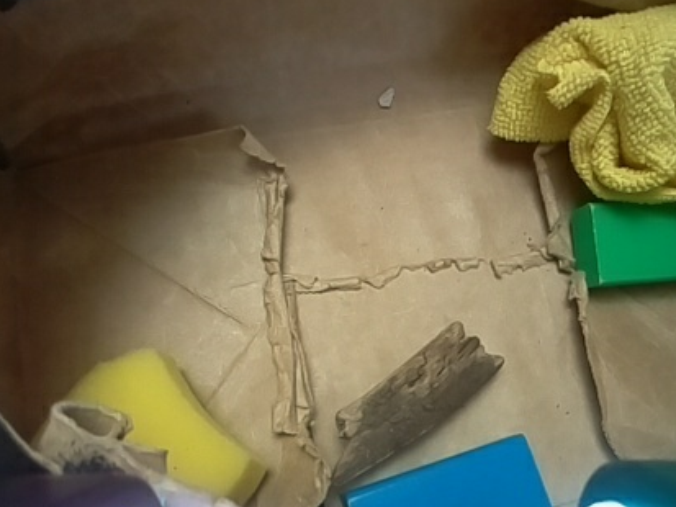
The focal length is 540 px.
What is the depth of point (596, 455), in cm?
18.9
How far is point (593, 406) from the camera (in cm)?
19.3
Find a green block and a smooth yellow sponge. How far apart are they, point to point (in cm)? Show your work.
Green block: pixel (624, 244), depth ≈ 18.6 cm
Smooth yellow sponge: pixel (144, 386), depth ≈ 14.7 cm
Difference across the image ≈ 15.8 cm
Depth difference = 18.6 − 14.7 = 3.9 cm
Total distance = √(difference across the image² + depth difference²) = √(15.8² + 3.9²) = 16.3 cm
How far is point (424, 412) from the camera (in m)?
0.174
